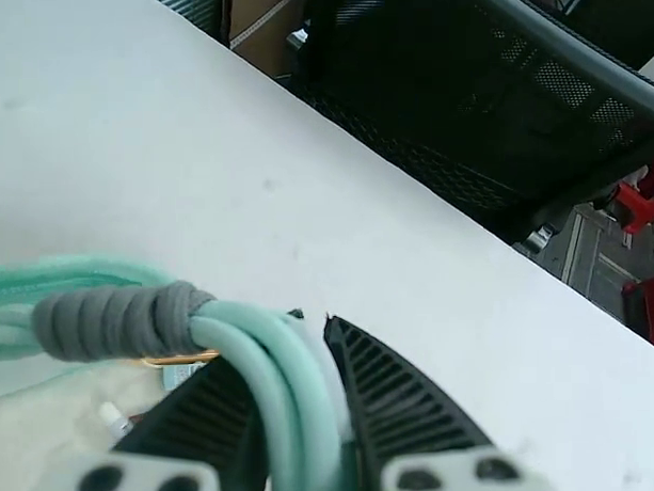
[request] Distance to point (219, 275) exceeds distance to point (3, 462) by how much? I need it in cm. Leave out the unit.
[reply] 10.6
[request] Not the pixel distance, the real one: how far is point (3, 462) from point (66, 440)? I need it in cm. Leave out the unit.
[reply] 3.5
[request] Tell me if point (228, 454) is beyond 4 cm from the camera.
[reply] yes
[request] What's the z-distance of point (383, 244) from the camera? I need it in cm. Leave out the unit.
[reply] 46.2
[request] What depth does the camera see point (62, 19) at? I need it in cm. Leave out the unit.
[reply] 48.1
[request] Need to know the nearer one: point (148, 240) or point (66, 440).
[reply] point (66, 440)
